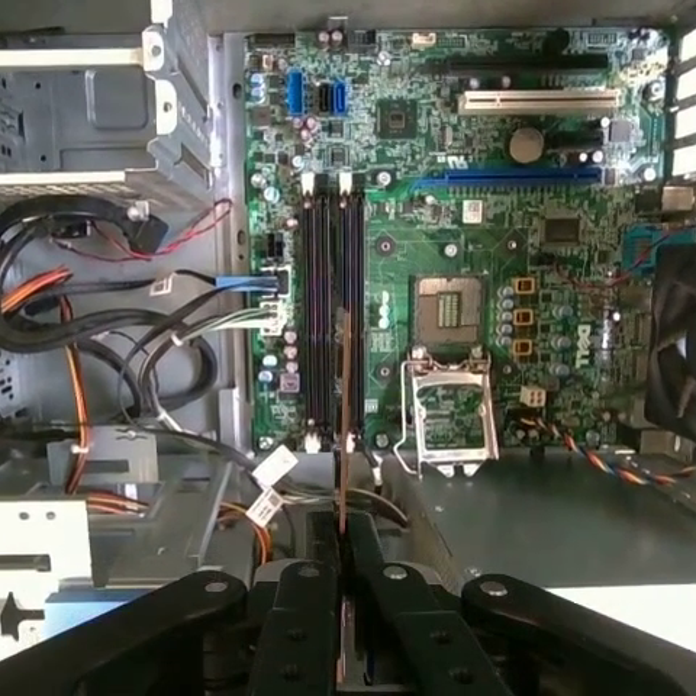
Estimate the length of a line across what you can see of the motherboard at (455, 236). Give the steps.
Real size ≈ 24.3 cm
Edges: (454, 461), (456, 32)
Size in the image = √((456 − 454)² + (461 − 32)²) = 429 px
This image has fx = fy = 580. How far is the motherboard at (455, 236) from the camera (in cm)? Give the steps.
Distance = focal length × real size ÷ size in the image = 580 × 24.3 ÷ 429 = 32.9 cm
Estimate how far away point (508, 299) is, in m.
0.335
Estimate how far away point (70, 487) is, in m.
0.306
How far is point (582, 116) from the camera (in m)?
0.324
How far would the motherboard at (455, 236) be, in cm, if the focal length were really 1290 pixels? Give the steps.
Distance = focal length × real size ÷ size in the image = 1290 × 24.3 ÷ 429 = 73.1 cm
